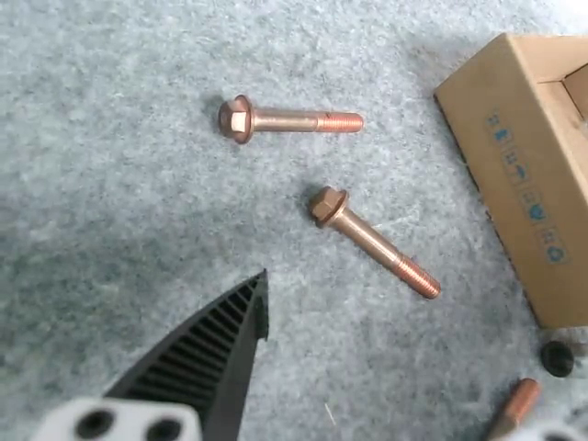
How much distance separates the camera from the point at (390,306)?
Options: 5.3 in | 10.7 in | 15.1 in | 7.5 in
7.5 in

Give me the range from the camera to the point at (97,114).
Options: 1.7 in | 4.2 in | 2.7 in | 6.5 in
6.5 in

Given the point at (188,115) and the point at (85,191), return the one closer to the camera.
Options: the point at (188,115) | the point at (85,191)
the point at (85,191)

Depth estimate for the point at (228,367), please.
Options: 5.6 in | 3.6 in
3.6 in

